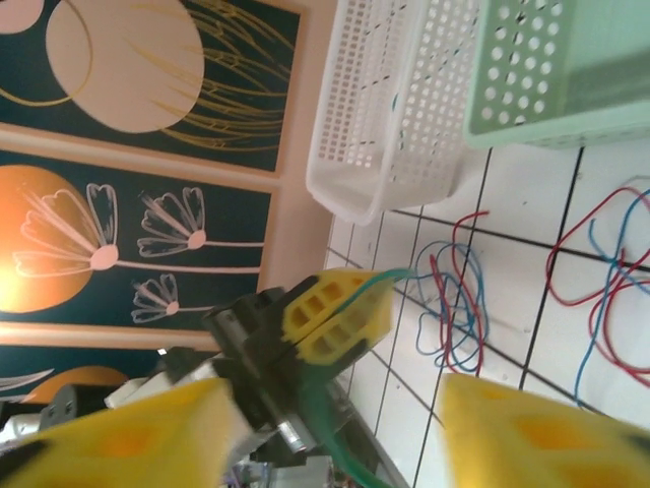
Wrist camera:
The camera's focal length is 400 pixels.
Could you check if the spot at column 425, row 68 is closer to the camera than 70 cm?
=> yes
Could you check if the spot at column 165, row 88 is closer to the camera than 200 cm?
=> yes
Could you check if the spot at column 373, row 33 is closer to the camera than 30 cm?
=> no
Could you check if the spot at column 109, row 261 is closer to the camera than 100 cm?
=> yes
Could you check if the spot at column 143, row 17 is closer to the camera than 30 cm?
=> no
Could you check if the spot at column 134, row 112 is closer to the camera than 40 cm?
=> no
